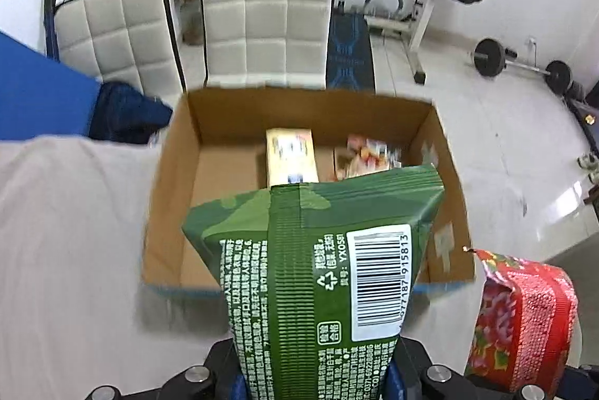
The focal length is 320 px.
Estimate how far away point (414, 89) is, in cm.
167.3
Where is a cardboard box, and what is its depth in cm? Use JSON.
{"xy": [214, 146], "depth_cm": 45.2}
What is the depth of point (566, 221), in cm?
142.2
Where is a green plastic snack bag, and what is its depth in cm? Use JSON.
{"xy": [317, 268], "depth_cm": 7.6}
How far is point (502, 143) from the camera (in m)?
1.587
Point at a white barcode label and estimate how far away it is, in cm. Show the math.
Pixel: (381, 251)
Endpoints: (378, 226), (384, 337)
Span in pixels = √((384 − 378)² + (337 − 226)²) = 111 px
Physical span ≈ 2.9 cm
Distance from the camera = focal length × physical span / span in pixels = 320 × 2.9 / 111 = 8.4 cm
